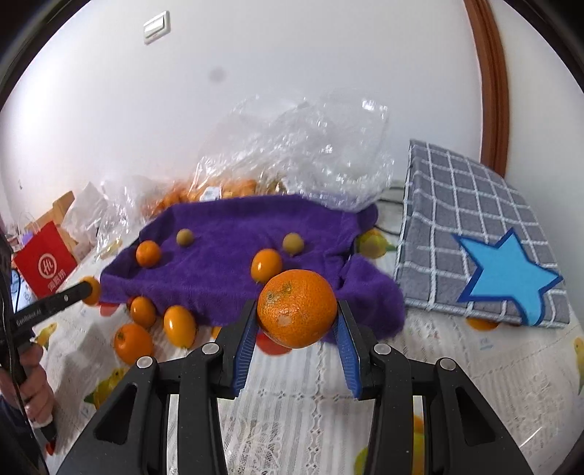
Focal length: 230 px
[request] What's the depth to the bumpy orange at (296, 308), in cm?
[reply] roughly 9.9 centimeters
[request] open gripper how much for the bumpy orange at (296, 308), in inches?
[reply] roughly 1.5 inches
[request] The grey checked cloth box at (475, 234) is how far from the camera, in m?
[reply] roughly 0.218 meters
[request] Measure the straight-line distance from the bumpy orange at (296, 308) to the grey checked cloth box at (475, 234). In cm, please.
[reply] roughly 25.9 centimeters
